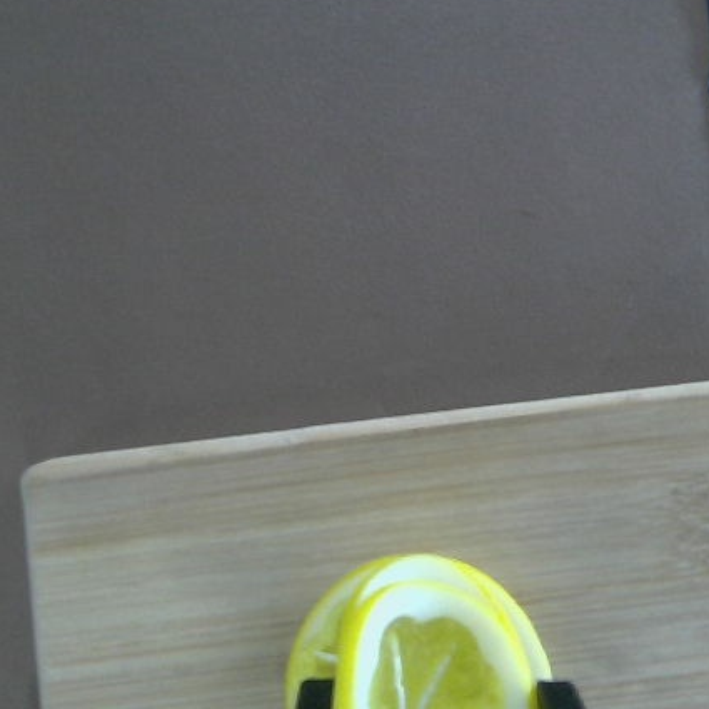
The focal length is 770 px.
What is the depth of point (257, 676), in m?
0.180
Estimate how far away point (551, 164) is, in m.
0.203
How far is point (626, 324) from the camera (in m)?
0.201
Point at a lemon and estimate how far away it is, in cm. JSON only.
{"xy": [422, 651], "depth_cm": 15.0}
